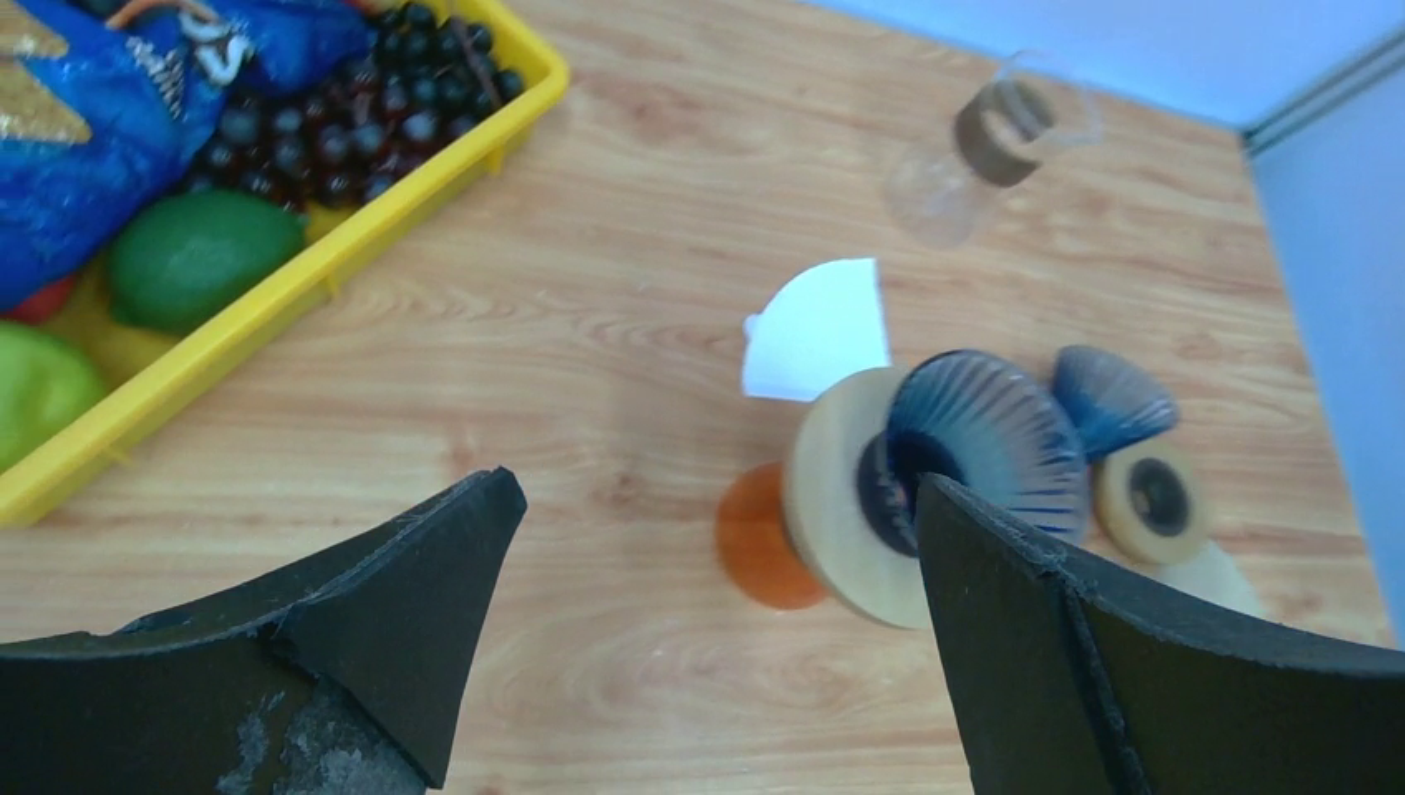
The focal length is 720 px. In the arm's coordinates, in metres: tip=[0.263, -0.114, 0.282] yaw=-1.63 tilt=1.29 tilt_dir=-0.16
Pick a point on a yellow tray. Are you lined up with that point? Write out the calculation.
Yellow tray: at (95, 443)
Going straight down, the gripper lands at: (542, 613)
Gap right in the picture ≈ -0.193 m
Gap up in the picture ≈ 0.052 m
Picture right, in the arm's axes = (cos(yaw), sin(yaw)) = (cos(-1.63), sin(-1.63)) = (-0.059, -0.998)
Picture up, in the arm's axes = (-sin(yaw), cos(yaw)) = (0.998, -0.059)
Move = gap right × picture right + gap up × picture up = -0.193 × (-0.059, -0.998) + 0.052 × (0.998, -0.059) = (0.063, 0.190) m
Target = tip + move = (0.263, -0.114) + (0.063, 0.190) = (0.326, 0.076) m
Length of the move = √(0.063² + 0.190²) = 0.200 m
Lined up (within 0.02 m)? 0.200 ≥ 0.02, so no
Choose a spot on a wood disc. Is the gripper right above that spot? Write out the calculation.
Wood disc: at (870, 575)
Going straight down, the gripper lands at: (542, 613)
Gap right in the picture ≈ 0.118 m
Gap up in the picture ≈ 0.007 m
Picture right, in the arm's axes = (cos(yaw), sin(yaw)) = (cos(-1.63), sin(-1.63)) = (-0.059, -0.998)
Picture up, in the arm's axes = (-sin(yaw), cos(yaw)) = (0.998, -0.059)
Move = gap right × picture right + gap up × picture up = 0.118 × (-0.059, -0.998) + 0.007 × (0.998, -0.059) = (0.000, -0.118) m
Target = tip + move = (0.263, -0.114) + (0.000, -0.118) = (0.263, -0.232) m
Length of the move = √(0.000² + (-0.118)²) = 0.118 m
Lined up (within 0.02 m)? 0.118 ≥ 0.02, so no
